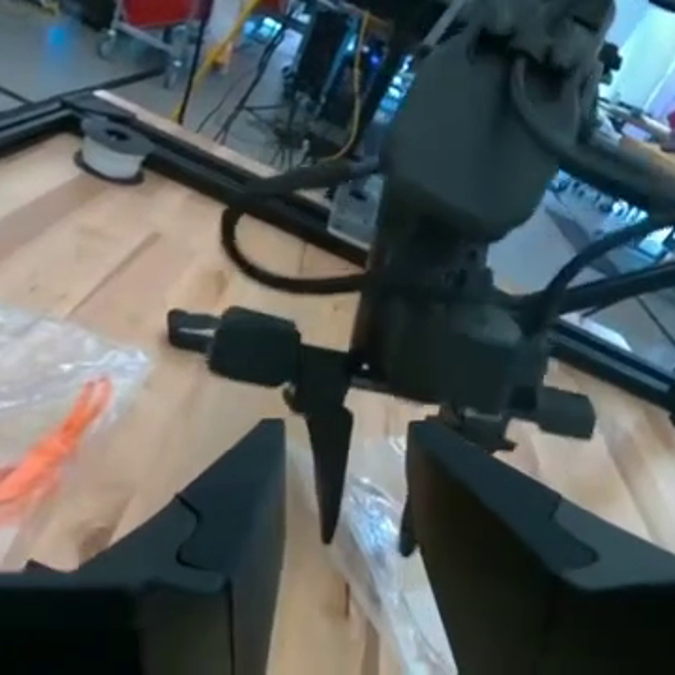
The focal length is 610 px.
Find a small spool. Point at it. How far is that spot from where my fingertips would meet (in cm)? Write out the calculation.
Where the fingertips would meet: pixel (350, 449), depth ~ 11.0 cm
Small spool: pixel (111, 156), depth ~ 55.5 cm
Ahead = object depth - fingertip depth = 55.5 - 11.0 = 44.5 cm
Right of the fingertips ~ -17.7 cm
Down from the fingertips ~ -19.1 cm
Distance = sqrt(ahead**2 + right**2 + down**2) = sqrt(44.5**2 + (-17.7)**2 + (-19.1)**2) = 51.6 cm
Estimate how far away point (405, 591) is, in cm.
31.0
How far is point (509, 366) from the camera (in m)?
0.230
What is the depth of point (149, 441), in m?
0.321
